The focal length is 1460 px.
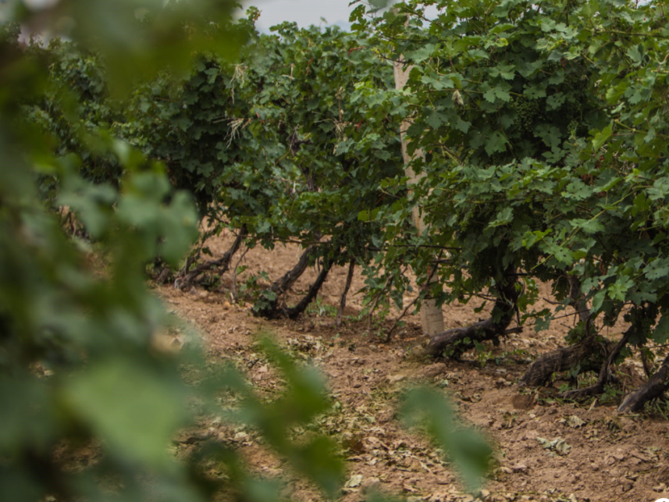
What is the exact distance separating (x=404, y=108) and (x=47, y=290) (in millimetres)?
7758

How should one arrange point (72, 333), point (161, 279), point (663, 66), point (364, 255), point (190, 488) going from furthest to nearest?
point (161, 279), point (364, 255), point (663, 66), point (190, 488), point (72, 333)

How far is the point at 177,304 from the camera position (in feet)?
39.1

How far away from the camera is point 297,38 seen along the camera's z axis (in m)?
14.9

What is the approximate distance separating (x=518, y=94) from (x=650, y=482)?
320 centimetres

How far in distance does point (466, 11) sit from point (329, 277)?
889cm

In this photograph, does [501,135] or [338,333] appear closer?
[501,135]

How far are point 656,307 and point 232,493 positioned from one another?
6.55m

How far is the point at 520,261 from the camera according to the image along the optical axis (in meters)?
8.70

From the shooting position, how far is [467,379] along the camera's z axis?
9549mm

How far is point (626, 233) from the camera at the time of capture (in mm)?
7488

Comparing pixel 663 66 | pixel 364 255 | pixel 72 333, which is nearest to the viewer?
pixel 72 333

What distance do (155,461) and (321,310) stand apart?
13.2 meters

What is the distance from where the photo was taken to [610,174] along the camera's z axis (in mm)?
7069

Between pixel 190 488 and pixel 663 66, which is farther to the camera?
pixel 663 66

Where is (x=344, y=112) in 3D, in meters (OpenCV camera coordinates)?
(0.09, -1.18, 12.52)

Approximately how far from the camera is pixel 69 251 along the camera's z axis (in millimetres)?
1059

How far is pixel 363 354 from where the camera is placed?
10569mm

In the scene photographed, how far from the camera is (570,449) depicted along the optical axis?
696cm

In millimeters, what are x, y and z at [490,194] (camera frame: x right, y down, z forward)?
(833, -300, 7786)

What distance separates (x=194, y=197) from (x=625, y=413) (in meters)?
6.87

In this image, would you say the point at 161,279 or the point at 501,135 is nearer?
the point at 501,135

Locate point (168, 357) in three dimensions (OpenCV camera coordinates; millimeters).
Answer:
(-119, 76, 1046)
